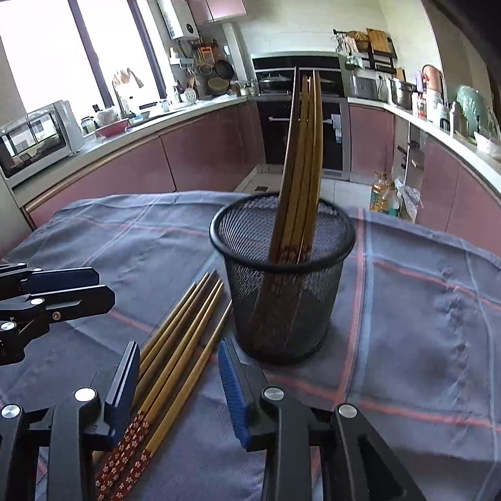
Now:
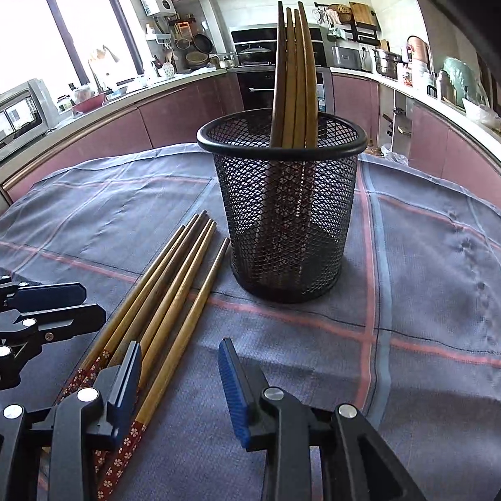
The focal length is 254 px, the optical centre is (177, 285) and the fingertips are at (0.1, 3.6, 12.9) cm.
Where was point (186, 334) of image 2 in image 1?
[190, 384]
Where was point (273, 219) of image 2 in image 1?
[269, 296]
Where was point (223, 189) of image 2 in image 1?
[227, 272]
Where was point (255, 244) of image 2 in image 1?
[253, 314]
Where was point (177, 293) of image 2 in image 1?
[186, 347]
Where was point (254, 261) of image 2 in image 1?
[251, 329]
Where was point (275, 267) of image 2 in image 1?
[267, 335]
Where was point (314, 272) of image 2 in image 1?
[299, 341]
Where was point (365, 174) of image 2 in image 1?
[366, 234]
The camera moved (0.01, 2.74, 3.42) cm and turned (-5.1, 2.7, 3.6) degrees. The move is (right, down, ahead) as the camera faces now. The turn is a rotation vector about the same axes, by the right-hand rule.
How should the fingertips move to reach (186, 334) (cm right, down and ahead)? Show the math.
Same point in image 1: (190, 384)
Lens distortion: too large to triangulate
Depth by eye ≈ 14.8 cm
Right of the camera = (x - centre x) * depth / focal length = (186 - 177) * 14.8 / 254 = 0.5 cm
Down from the camera = (y - centre y) * depth / focal length = (334 - 285) * 14.8 / 254 = 2.9 cm
From the fingertips = (right, down, depth) - fingertips = (0.5, 2.9, 14.8) - (0.1, 3.6, 12.9) = (0.4, -0.7, 1.9) cm
Would the fingertips close on that exact spot? no
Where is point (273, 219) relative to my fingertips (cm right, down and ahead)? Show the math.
Same point in image 1: (269, 296)
Lens distortion: too large to triangulate
Depth by eye ≈ 11.0 cm
Right of the camera ≈ 4.5 cm
Down from the camera ≈ -3.1 cm
From the fingertips = (right, down, depth) - fingertips = (4.5, -3.1, 11.0) - (0.1, 3.6, 12.9) = (4.4, -6.7, -1.9) cm
Would the fingertips close on that exact spot? no
